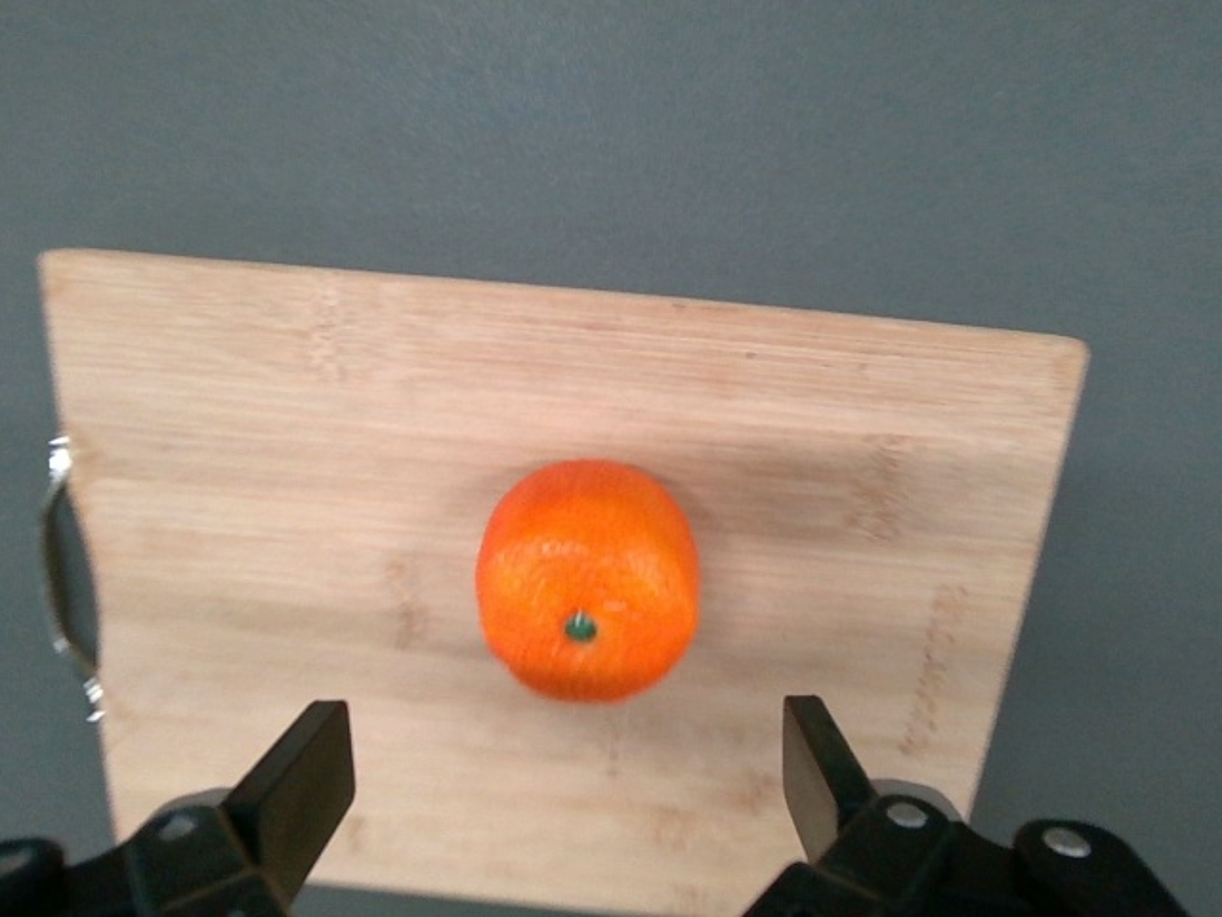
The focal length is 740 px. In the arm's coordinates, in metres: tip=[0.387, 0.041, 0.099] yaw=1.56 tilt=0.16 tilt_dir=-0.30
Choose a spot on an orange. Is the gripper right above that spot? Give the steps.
Orange: at (587, 568)
Going straight down, the gripper lands at: (584, 663)
Gap right in the image ≈ 0.002 m
Gap up in the image ≈ 0.028 m
Image right, in the arm's axes = (cos(yaw), sin(yaw)) = (cos(1.56), sin(1.56)) = (0.011, 1.000)
Image up, in the arm's axes = (-sin(yaw), cos(yaw)) = (-1.000, 0.011)
Move = gap right · image right + gap up · image up = 0.002 · (0.011, 1.000) + 0.028 · (-1.000, 0.011) = (-0.028, 0.002) m
Goal = tip + move = (0.387, 0.041) + (-0.028, 0.002) = (0.359, 0.043) m
Length of the move = √((-0.028)² + 0.002²) = 0.028 m
Lined up (within 0.02 m)? 0.028 ≥ 0.02, so no
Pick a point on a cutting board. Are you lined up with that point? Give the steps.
Cutting board: at (302, 438)
Going straight down, the gripper lands at: (584, 663)
Gap right in the image ≈ -0.097 m
Gap up in the image ≈ 0.053 m
Image right, in the arm's axes = (cos(yaw), sin(yaw)) = (cos(1.56), sin(1.56)) = (0.011, 1.000)
Image up, in the arm's axes = (-sin(yaw), cos(yaw)) = (-1.000, 0.011)
Move = gap right · image right + gap up · image up = -0.097 · (0.011, 1.000) + 0.053 · (-1.000, 0.011) = (-0.054, -0.096) m
Goal = tip + move = (0.387, 0.041) + (-0.054, -0.096) = (0.333, -0.055) m
Length of the move = √((-0.054)² + (-0.096)²) = 0.110 m
Lined up (within 0.02 m)? 0.110 ≥ 0.02, so no
